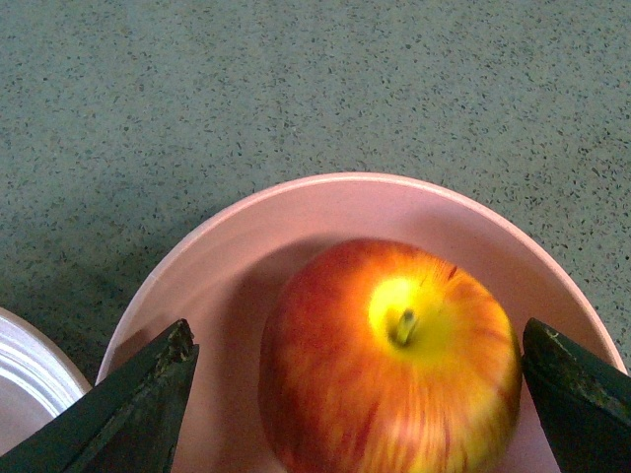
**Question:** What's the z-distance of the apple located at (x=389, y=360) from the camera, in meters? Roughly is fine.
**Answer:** Looks like 0.09 meters.

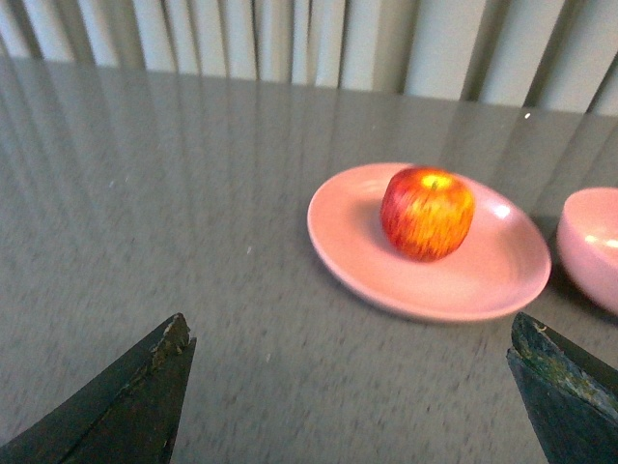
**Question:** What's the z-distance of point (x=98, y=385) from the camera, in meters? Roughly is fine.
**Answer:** Looks like 0.07 meters.

